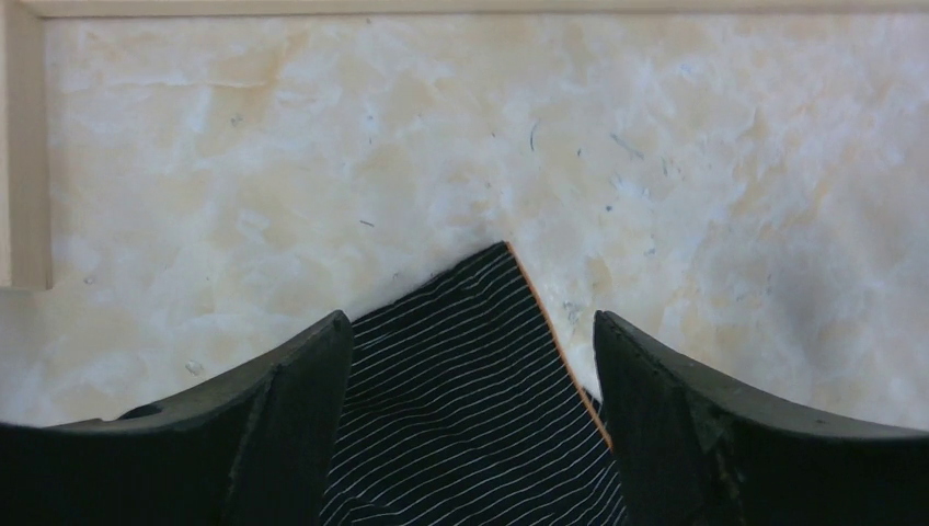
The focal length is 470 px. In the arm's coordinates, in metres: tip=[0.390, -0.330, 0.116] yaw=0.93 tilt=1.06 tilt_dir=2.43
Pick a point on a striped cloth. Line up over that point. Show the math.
Striped cloth: at (472, 446)
Where the gripper would land: (449, 334)
Error right in the image ≈ 0.012 m
Error up in the image ≈ -0.053 m
Image right, in the arm's axes = (cos(yaw), sin(yaw)) = (cos(0.93), sin(0.93)) = (0.598, 0.802)
Image up, in the arm's axes = (-sin(yaw), cos(yaw)) = (-0.802, 0.598)
Move = error right × image right + error up × image up = 0.012 × (0.598, 0.802) + (-0.053) × (-0.802, 0.598) = (0.050, -0.022) m
Goal = tip + move = (0.390, -0.330) + (0.050, -0.022) = (0.440, -0.352) m
Distance to move = √(0.050² + (-0.022)²) = 0.055 m
Already lined up (within 0.02 m)? 0.055 ≥ 0.02, so no
